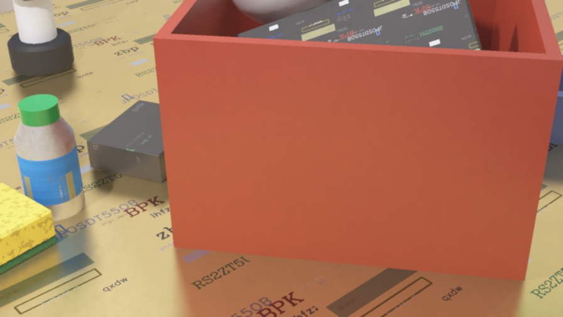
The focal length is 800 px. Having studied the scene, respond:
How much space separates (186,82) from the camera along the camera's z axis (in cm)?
54.1

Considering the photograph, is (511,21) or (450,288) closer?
(450,288)

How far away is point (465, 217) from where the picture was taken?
557 millimetres

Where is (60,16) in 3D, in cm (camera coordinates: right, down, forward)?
(-28.9, -18.6, 105.4)

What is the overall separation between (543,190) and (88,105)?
453mm

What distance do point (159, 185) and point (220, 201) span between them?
0.123 meters

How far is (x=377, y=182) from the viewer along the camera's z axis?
0.554 metres

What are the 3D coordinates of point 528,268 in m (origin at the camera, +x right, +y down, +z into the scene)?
(0.180, 0.080, 0.586)

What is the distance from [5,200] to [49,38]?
318mm

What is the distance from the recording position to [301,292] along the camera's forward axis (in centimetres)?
56.7

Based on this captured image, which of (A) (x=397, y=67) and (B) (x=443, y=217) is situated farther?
(B) (x=443, y=217)

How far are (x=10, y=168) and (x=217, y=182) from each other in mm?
243

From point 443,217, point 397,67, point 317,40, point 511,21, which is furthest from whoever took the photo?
point 511,21

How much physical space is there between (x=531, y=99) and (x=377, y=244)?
0.502 feet

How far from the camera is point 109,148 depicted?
69.9 centimetres

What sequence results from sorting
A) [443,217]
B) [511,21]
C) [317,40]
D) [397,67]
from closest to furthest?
[397,67] < [443,217] < [317,40] < [511,21]

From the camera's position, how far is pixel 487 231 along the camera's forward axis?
559mm

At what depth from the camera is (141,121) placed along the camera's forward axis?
2.412ft

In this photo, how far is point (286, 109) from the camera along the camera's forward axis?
1.766ft

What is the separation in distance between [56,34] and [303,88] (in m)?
0.465

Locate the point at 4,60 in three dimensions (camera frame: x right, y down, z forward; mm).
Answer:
(-322, -114, 932)

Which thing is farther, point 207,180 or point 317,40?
point 317,40

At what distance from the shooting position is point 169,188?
588 mm
